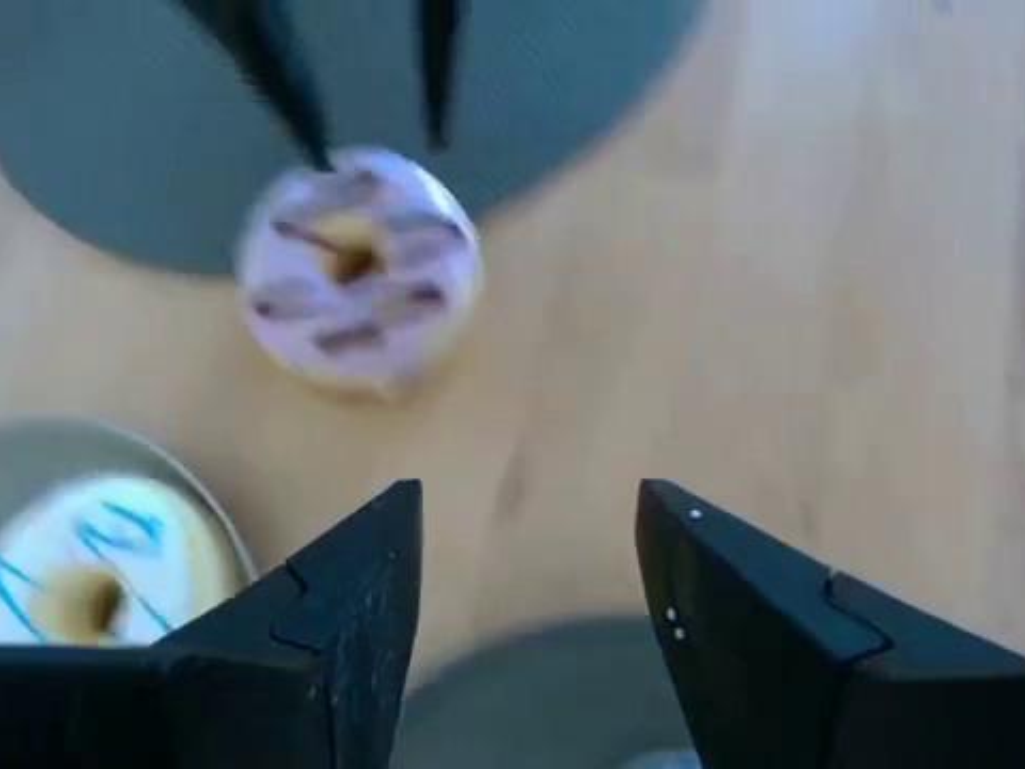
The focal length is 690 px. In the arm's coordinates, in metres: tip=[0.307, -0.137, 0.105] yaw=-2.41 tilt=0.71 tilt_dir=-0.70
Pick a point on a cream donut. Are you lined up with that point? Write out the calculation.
Cream donut: pixel (357, 257)
Where the gripper would land if lowered straight down: (526, 588)
Error right in the picture ≈ -0.054 m
Error up in the picture ≈ 0.110 m
Picture right, in the arm's axes = (cos(yaw), sin(yaw)) = (cos(-2.41), sin(-2.41)) = (-0.744, -0.668)
Picture up, in the arm's axes = (-sin(yaw), cos(yaw)) = (0.668, -0.744)
Move = error right × picture right + error up × picture up = -0.054 × (-0.744, -0.668) + 0.110 × (0.668, -0.744) = (0.114, -0.046) m
Goal = tip + move = (0.307, -0.137) + (0.114, -0.046) = (0.421, -0.183) m
Distance to move = √(0.114² + (-0.046)²) = 0.123 m
Lined up (within 0.02 m)? 0.123 ≥ 0.02, so no
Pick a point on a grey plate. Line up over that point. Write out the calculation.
Grey plate: pixel (556, 701)
Where the gripper would land if lowered straight down: (526, 588)
Error right in the picture ≈ 0.008 m
Error up in the picture ≈ -0.036 m
Picture right, in the arm's axes = (cos(yaw), sin(yaw)) = (cos(-2.41), sin(-2.41)) = (-0.744, -0.668)
Picture up, in the arm's axes = (-sin(yaw), cos(yaw)) = (0.668, -0.744)
Move = error right × picture right + error up × picture up = 0.008 × (-0.744, -0.668) + (-0.036) × (0.668, -0.744) = (-0.030, 0.021) m
Goal = tip + move = (0.307, -0.137) + (-0.030, 0.021) = (0.277, -0.116) m
Distance to move = √((-0.030)² + 0.021²) = 0.037 m
Lined up before moving (within 0.02 m)? 0.037 ≥ 0.02, so no
